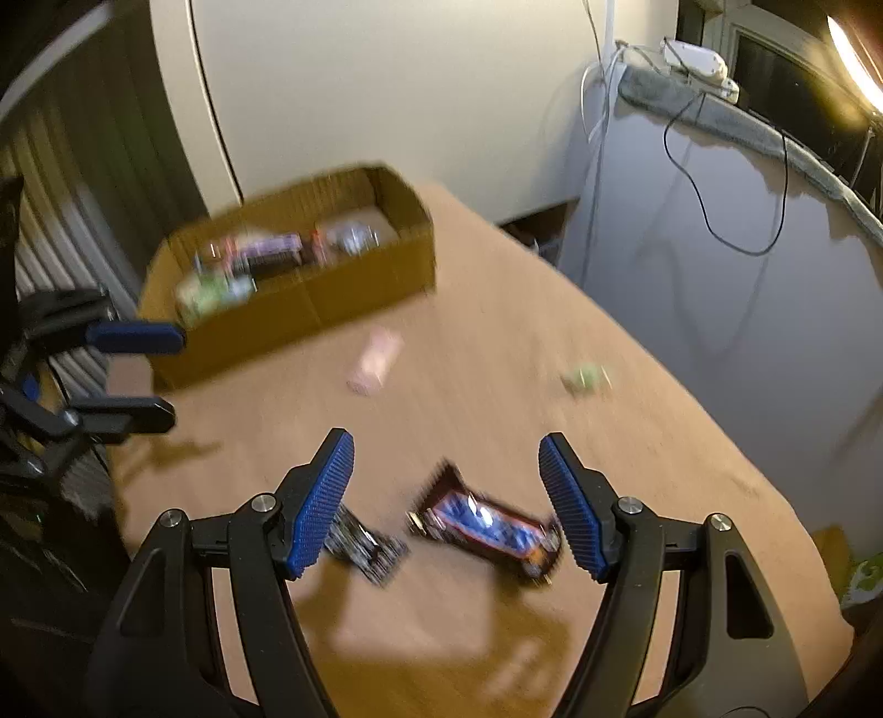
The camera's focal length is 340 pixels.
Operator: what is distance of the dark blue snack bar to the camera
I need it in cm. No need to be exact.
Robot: The camera is 15 cm from the dark blue snack bar.
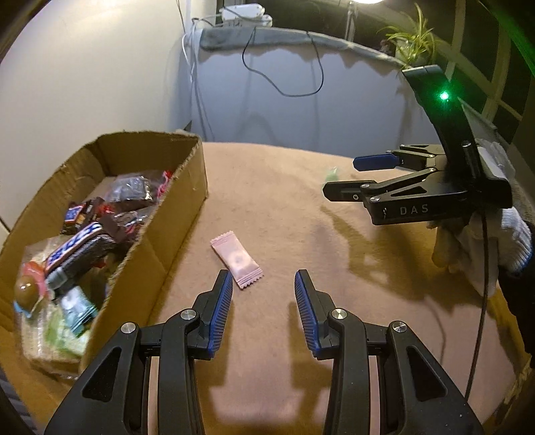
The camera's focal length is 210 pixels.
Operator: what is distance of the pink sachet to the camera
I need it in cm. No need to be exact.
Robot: The camera is 16 cm from the pink sachet.
